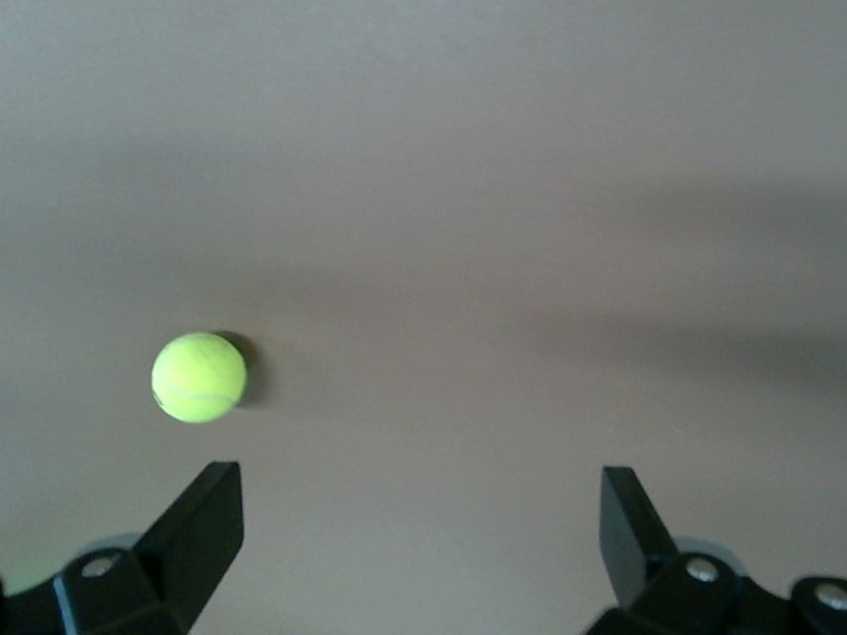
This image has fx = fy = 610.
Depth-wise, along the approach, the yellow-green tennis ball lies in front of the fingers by 291 mm.
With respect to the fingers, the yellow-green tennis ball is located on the left.
